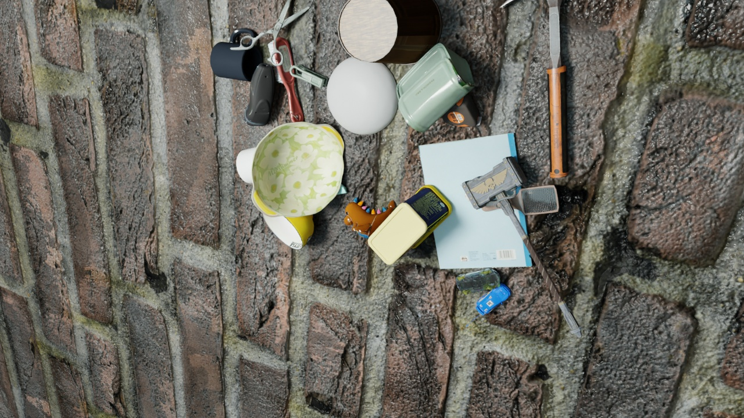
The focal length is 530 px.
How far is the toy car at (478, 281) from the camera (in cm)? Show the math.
Edges: (457, 286), (500, 276)
Physical size across the view ≈ 8.5 cm
Size in pixels = √((500 - 457)² + (286 - 276)²) = 44 px
Depth = focal length · physical size / size in pixels = 530 · 8.5 / 44 = 102.4 cm
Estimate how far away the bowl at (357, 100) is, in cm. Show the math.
Edges: (361, 60), (361, 135)
Physical size across the view ≈ 14.0 cm
Size in pixels = 135 - 60 = 75 px
Depth = focal length · physical size / size in pixels = 530 · 14.0 / 75 = 98.9 cm
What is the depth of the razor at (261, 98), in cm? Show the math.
Edges: (266, 63), (255, 125)
Physical size across the view ≈ 12.8 cm
Size in pixels = √((266 - 255)² + (125 - 63)²) = 63 px
Depth = focal length · physical size / size in pixels = 530 · 12.8 / 63 = 107.7 cm
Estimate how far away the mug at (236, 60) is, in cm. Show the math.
Edges: (240, 28), (240, 80)
Physical size across the view ≈ 10.5 cm
Size in pixels = 80 - 28 = 52 px
Depth = focal length · physical size / size in pixels = 530 · 10.5 / 52 = 107.0 cm
